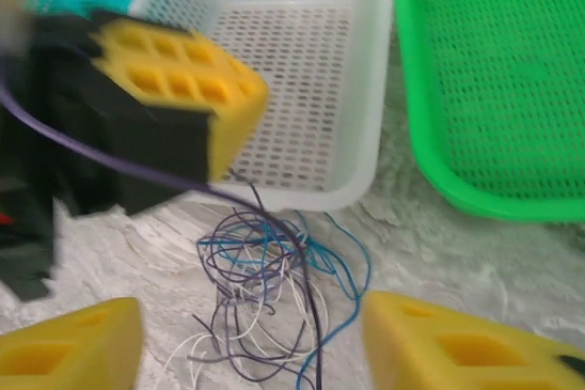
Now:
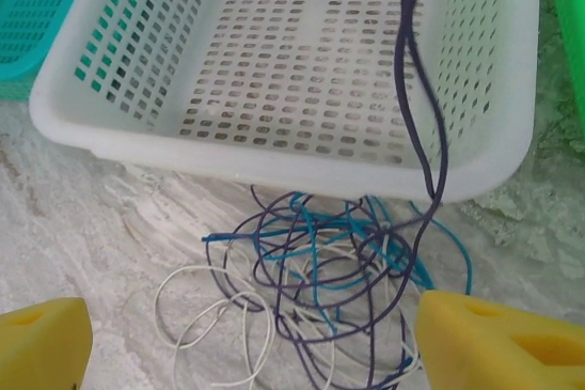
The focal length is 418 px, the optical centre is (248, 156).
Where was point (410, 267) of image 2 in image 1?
[327, 261]
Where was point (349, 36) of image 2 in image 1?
[289, 101]
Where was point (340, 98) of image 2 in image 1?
[282, 146]
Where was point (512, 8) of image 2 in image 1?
[369, 95]
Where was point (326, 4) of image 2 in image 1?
[272, 77]
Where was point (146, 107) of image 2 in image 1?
hidden
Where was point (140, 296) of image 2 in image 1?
[140, 292]
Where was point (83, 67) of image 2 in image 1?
hidden
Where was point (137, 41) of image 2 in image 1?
hidden
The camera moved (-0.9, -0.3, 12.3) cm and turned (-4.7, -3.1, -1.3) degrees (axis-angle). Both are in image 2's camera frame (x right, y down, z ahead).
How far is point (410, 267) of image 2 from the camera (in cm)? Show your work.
Same point in image 1: (327, 261)
Lens distortion: small
Without the rotation = (327, 261) rotated by (4.7, 3.1, 1.3) degrees = (347, 228)
Shift in x = 347 - 410 = -63 px
Pixels from centre = 347 - 248 = 99 px
Depth = (focal length × move right - pixels from centre × move ahead) / shift = (418 × (-0.9) - 99 × 12.3) / (-63) = (-376.2 - 1217.7) / (-63) = -1593.9 / (-63) = 25.3 cm
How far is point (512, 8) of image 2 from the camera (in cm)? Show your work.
Same point in image 1: (369, 95)
Lens distortion: small
Without the rotation = (369, 95) rotated by (4.7, 3.1, 1.3) degrees = (398, 61)
Shift in x = 398 - 512 = -114 px
Pixels from centre = 398 - 248 = 150 px
Depth = (focal length × move right - pixels from centre × move ahead) / shift = (418 × (-0.9) - 150 × 12.3) / (-114) = (-376.2 - 1845) / (-114) = -2221.2 / (-114) = 19.5 cm
